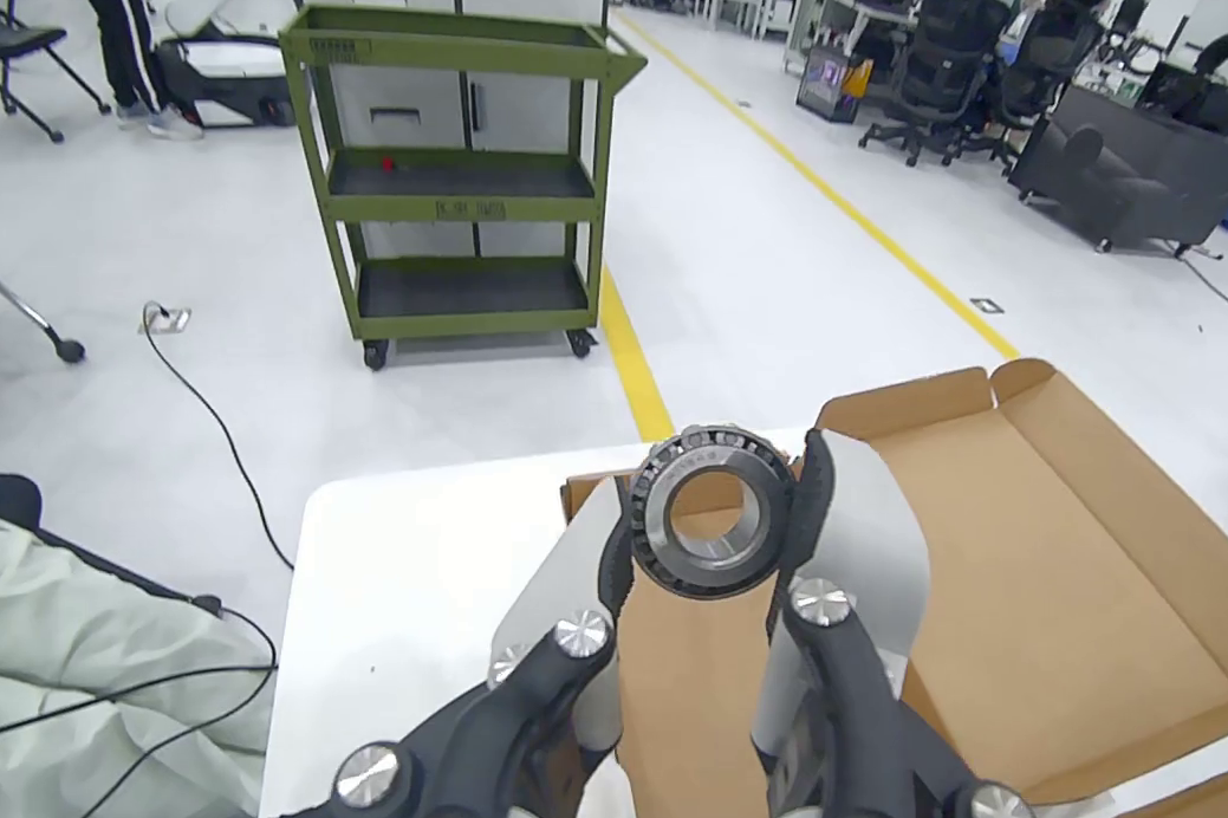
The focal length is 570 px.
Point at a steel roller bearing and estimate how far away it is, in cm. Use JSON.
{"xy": [723, 566], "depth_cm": 12.0}
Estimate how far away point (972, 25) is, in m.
2.769
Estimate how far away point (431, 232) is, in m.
1.603
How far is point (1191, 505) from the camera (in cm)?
40.3
